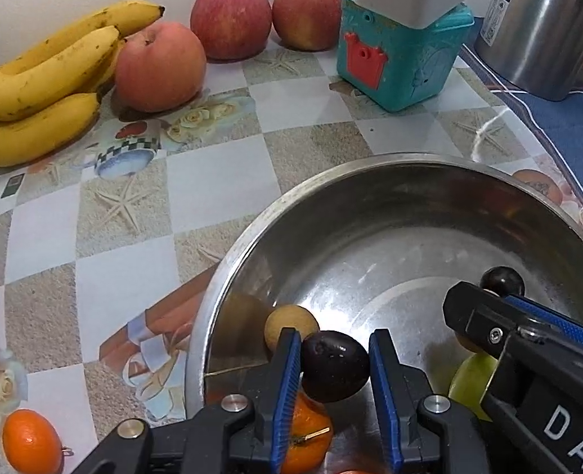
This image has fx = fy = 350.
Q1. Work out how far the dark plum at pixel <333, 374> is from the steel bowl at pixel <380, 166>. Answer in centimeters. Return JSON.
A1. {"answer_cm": 11}

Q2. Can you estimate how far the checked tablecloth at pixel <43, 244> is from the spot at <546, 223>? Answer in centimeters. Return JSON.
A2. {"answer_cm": 32}

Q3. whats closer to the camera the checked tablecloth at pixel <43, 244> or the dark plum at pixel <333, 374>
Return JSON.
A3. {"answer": "dark plum"}

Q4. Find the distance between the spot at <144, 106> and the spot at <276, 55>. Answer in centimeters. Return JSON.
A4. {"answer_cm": 13}

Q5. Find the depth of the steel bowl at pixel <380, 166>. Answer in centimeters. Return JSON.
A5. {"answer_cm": 17}

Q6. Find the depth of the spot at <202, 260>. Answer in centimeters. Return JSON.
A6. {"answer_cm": 18}

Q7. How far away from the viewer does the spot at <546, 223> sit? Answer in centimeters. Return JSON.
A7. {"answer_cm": 16}

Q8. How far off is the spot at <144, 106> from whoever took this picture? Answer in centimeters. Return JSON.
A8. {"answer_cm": 23}

